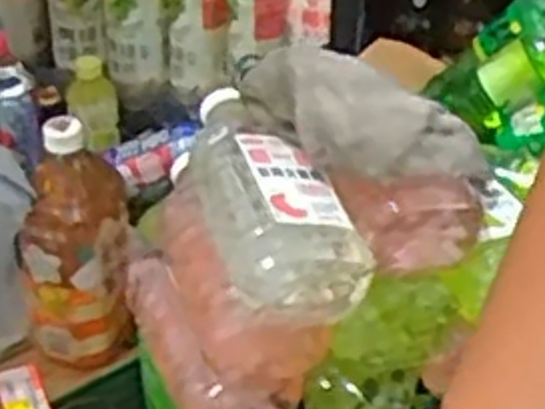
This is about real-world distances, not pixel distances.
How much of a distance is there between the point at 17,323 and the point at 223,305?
0.249 m

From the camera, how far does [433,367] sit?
0.908 meters

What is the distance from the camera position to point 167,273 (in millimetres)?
928

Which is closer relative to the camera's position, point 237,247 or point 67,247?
point 237,247

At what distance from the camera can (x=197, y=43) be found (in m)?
1.500

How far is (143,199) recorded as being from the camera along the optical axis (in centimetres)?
114.4

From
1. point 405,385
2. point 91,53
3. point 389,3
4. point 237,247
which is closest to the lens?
point 237,247

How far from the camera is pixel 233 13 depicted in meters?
1.428

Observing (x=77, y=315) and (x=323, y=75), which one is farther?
(x=77, y=315)

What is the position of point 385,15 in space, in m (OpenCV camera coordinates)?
(0.134, -0.223, 1.371)

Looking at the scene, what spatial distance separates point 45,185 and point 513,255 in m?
0.618

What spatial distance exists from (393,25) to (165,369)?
62.5 centimetres

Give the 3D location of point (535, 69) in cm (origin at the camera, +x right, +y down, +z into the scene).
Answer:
(25.0, -12.8, 109.1)

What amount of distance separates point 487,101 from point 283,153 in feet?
1.222

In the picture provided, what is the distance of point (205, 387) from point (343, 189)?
6.97 inches

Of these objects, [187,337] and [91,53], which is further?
[91,53]

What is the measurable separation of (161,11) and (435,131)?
669 mm

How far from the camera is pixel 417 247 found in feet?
2.760

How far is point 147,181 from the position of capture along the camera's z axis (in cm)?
113.9

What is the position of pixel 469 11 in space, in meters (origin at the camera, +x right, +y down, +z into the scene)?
(0.226, -0.222, 1.325)

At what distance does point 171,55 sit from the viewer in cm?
150.1

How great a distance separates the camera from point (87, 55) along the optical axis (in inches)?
59.93

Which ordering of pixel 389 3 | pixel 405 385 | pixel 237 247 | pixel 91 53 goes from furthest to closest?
pixel 91 53, pixel 389 3, pixel 405 385, pixel 237 247
